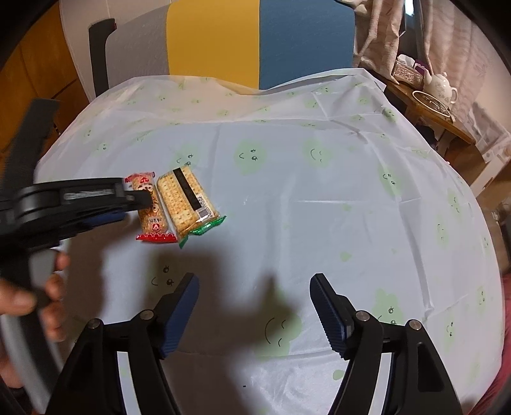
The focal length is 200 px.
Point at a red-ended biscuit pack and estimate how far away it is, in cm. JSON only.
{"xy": [153, 219], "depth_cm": 19.5}
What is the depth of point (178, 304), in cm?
8.3
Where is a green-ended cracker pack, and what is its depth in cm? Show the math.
Location: (185, 201)
Edges: (165, 211), (203, 189)
Span in the image = sqrt((203 - 165)^2 + (211 - 189)^2) = 44 px
True span: about 5.0 cm
Depth = focal length * true span / span in the image = 200 * 5.0 / 44 = 22.7 cm
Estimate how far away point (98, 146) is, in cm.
31.9
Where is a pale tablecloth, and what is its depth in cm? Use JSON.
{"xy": [320, 197], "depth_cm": 23.4}
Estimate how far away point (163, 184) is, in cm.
22.6
